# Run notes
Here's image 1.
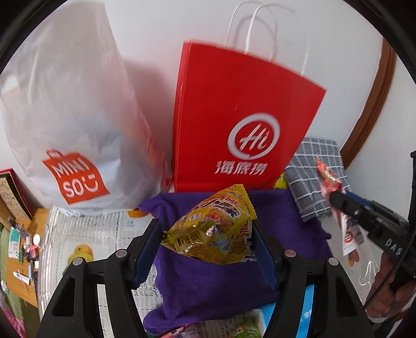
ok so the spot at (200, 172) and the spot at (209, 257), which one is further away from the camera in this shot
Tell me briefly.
I think the spot at (200, 172).
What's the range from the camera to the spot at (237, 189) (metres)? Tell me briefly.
Approximately 0.132 m.
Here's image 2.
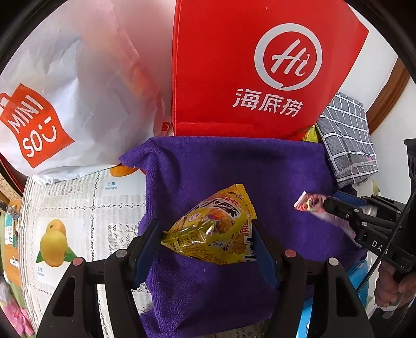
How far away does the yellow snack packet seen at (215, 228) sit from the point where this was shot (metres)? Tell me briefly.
Looks like 0.094 m.
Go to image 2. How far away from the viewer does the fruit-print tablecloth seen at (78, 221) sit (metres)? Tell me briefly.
It's roughly 0.148 m from the lens.
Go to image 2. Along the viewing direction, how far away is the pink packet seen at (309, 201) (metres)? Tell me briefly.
Maybe 0.194 m.
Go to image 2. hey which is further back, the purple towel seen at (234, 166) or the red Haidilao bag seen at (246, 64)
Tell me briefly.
the purple towel
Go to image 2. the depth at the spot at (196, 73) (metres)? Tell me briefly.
That's 0.124 m.
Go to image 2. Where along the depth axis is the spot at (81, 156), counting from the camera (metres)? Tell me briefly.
Maybe 0.131 m.
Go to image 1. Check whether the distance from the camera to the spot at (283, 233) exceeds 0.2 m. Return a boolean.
true
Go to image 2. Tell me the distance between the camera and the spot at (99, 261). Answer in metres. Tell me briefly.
Roughly 0.066 m from the viewpoint.
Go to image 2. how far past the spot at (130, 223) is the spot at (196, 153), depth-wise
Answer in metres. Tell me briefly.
0.034 m.
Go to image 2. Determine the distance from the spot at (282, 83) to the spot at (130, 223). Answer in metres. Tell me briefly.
Best guess: 0.230 m.
